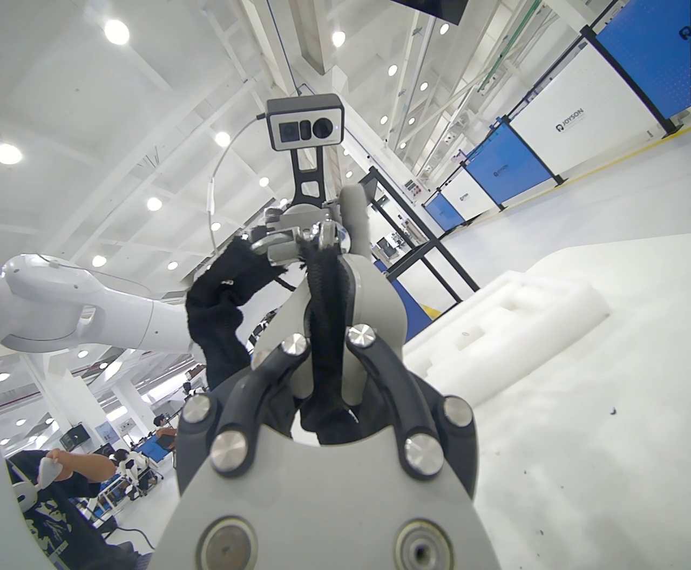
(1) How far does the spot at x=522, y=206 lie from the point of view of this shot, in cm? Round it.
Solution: roughly 333 cm
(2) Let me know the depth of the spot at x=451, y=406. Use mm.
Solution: roughly 71 mm
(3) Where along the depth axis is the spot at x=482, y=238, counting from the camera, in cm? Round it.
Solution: roughly 340 cm
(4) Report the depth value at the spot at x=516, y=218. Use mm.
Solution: roughly 3054 mm
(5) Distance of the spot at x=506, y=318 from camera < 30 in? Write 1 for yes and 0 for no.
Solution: 1
